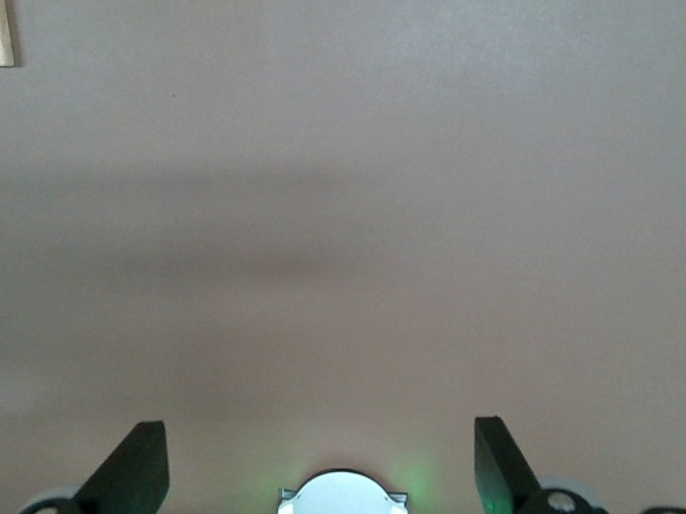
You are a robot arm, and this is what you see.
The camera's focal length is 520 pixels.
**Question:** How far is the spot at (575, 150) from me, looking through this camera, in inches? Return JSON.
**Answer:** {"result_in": 23.6}

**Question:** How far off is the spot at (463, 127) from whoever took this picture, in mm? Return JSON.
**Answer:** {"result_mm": 600}

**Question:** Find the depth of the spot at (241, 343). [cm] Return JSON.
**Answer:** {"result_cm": 70.6}

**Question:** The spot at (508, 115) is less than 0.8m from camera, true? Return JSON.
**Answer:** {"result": true}

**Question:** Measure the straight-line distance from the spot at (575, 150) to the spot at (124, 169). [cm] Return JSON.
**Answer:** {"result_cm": 54.2}

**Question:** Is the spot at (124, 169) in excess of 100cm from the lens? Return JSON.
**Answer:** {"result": false}

